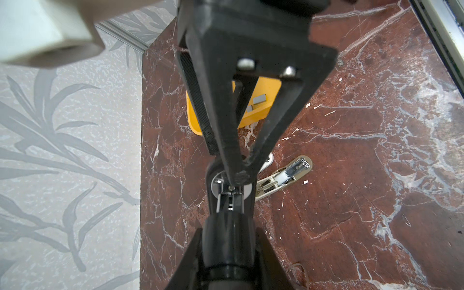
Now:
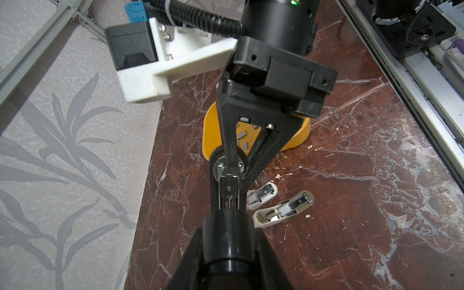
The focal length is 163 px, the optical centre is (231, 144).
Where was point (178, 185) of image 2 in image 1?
[173, 160]
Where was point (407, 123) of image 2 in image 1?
[429, 62]
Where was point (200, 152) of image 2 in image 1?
[189, 123]
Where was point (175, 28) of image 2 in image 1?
out of view
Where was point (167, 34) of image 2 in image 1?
out of view
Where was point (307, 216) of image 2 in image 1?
[305, 182]
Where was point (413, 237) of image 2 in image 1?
[420, 196]
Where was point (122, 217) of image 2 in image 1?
[124, 195]
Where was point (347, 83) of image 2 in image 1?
[355, 15]
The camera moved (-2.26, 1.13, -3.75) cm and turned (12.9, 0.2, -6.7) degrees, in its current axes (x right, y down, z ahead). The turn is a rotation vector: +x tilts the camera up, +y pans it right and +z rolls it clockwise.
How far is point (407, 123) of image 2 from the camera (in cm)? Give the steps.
In image 1: (429, 62)
Lens distortion: small, but non-square pixels can throw off triangulation
Depth by eye ≈ 24.8 cm
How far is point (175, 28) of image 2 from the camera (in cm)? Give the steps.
In image 1: out of view, so can't triangulate
Depth by eye ≈ 12.3 cm
